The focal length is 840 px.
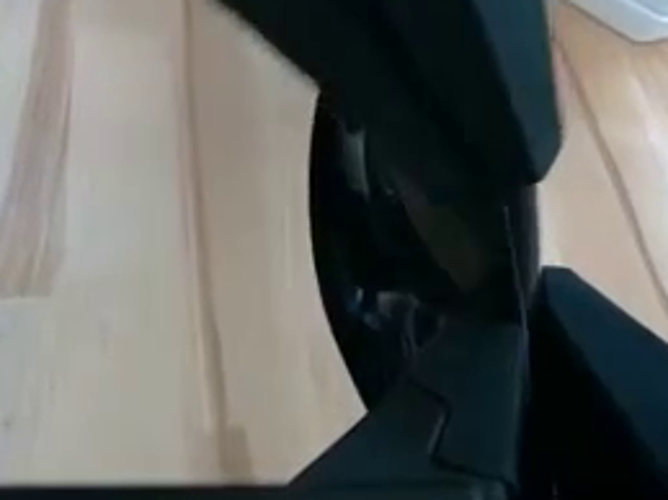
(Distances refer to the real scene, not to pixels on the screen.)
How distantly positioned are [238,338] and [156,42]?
0.171 meters

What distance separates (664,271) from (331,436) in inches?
7.25

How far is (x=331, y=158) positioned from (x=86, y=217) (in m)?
0.275

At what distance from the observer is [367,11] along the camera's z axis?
0.086 m

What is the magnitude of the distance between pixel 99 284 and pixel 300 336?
85 millimetres

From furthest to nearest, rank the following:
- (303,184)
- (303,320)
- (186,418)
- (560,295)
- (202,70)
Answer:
(202,70) > (303,184) > (303,320) > (186,418) > (560,295)

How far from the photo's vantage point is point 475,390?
0.235 ft

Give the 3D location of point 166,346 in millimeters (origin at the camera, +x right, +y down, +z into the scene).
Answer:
(-65, 38, 355)

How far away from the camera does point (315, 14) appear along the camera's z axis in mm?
85

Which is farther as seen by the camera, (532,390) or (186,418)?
(186,418)

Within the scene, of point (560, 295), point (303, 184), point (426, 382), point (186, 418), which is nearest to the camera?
point (426, 382)

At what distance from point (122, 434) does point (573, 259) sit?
8.39 inches

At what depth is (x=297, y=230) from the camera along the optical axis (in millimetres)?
390

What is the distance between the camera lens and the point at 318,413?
34.7 centimetres

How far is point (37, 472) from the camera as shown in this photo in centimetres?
32.6

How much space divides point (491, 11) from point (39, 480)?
29.1 centimetres

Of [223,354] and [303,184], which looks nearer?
[223,354]

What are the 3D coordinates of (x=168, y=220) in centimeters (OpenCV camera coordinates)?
(-7.1, -1.4, 38.7)

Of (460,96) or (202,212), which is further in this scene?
(202,212)

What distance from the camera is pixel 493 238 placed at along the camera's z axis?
0.309 ft

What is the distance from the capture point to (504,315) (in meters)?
0.089

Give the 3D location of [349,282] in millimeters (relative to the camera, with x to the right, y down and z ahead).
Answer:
(3, 5, 132)

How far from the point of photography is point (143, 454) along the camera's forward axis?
0.333 metres
